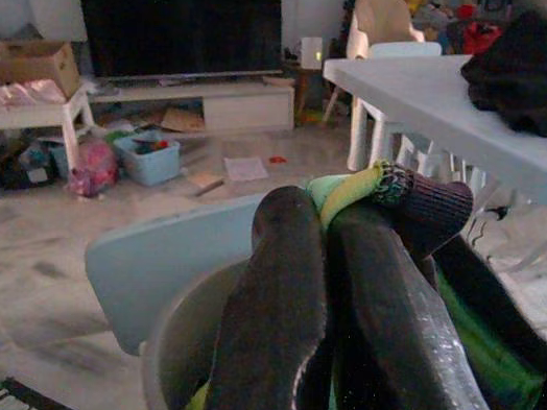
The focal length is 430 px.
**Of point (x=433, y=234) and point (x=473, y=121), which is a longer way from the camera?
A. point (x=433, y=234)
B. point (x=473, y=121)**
B

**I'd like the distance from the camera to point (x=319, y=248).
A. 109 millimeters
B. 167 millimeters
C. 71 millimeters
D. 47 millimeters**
C

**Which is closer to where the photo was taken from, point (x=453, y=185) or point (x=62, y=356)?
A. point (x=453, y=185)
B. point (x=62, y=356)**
A

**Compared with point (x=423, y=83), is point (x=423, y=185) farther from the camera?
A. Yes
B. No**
B

